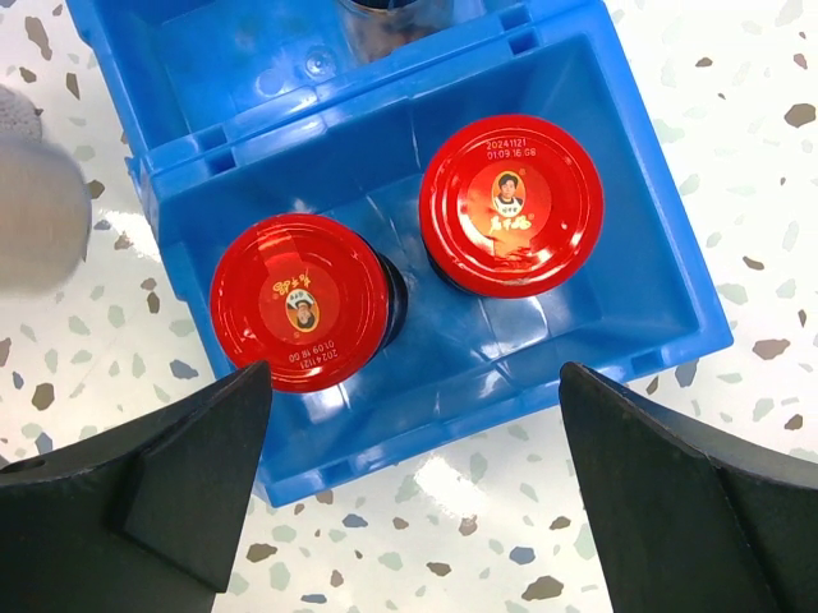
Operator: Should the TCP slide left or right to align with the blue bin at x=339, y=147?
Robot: Left.
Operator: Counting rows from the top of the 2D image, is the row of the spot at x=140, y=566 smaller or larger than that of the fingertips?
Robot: Larger.
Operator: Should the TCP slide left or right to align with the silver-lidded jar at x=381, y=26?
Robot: Left.
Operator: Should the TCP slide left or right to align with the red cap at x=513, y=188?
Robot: Right.
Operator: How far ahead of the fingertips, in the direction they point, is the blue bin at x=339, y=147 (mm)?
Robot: About 120 millimetres.
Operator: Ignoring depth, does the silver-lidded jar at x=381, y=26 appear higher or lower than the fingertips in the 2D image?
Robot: Higher.
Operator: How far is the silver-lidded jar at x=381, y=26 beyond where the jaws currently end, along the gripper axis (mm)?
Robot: About 181 millimetres.
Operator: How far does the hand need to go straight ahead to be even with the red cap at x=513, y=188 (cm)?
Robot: About 7 centimetres.
